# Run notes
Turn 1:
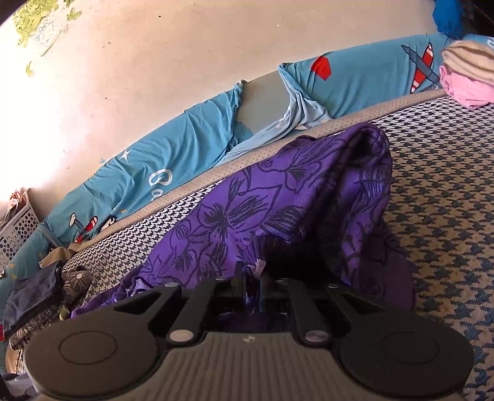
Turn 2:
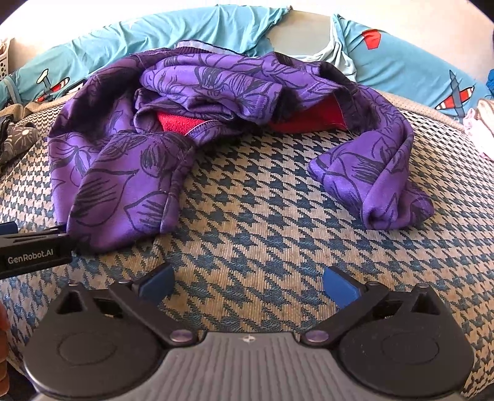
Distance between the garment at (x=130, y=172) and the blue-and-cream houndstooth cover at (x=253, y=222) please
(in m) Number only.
0.111
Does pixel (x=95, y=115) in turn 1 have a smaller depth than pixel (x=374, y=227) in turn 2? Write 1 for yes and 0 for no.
0
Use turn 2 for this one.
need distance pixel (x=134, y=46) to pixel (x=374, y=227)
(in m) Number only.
0.560
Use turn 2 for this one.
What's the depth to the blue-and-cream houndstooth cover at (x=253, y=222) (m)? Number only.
0.184
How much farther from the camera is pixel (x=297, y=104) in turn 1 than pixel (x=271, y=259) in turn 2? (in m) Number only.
0.295
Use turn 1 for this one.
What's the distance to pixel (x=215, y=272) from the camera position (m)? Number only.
0.182
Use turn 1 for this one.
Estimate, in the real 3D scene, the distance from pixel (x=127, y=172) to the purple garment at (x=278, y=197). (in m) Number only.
0.515
